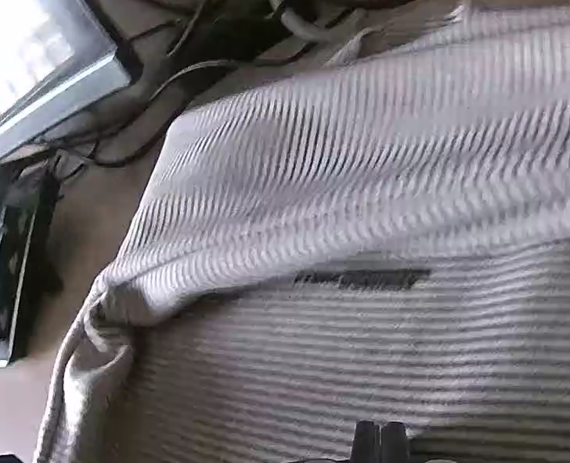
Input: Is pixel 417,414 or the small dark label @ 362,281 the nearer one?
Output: pixel 417,414
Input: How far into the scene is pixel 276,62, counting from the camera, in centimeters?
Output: 37.5
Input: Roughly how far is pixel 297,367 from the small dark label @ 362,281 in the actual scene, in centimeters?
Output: 3.8
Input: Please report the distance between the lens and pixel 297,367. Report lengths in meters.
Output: 0.199
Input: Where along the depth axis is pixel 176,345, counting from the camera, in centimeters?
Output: 24.4
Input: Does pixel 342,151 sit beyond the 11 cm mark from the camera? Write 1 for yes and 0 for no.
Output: 1
